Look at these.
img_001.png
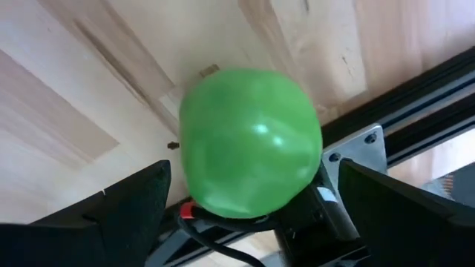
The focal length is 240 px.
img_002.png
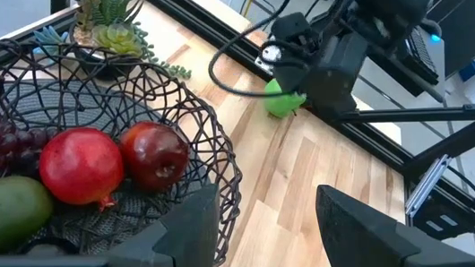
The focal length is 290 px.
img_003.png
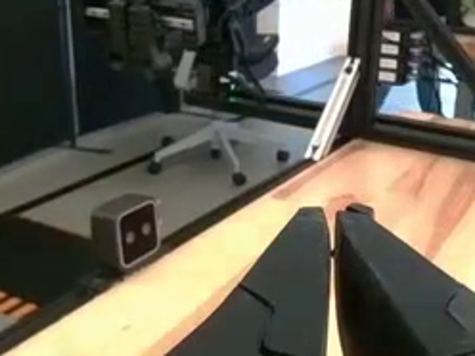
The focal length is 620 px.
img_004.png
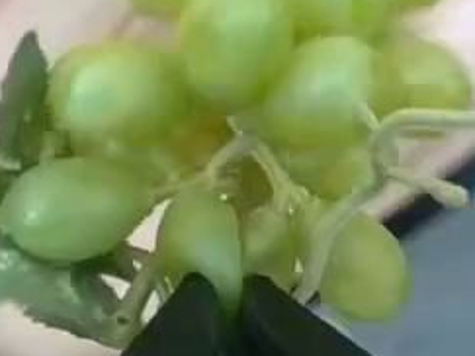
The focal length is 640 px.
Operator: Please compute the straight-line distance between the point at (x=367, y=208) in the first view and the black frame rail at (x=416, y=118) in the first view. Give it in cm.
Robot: 14
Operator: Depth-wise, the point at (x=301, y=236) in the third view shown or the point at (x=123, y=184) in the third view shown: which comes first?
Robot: point at (x=301, y=236) in the third view shown
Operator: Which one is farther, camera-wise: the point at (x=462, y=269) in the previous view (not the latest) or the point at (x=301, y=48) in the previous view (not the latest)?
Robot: point at (x=301, y=48) in the previous view (not the latest)
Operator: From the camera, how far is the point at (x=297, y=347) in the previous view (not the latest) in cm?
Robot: 6
